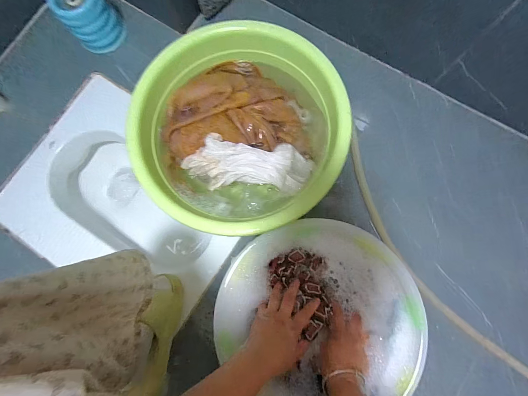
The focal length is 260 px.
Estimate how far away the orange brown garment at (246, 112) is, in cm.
53.5
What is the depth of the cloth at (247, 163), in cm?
50.7
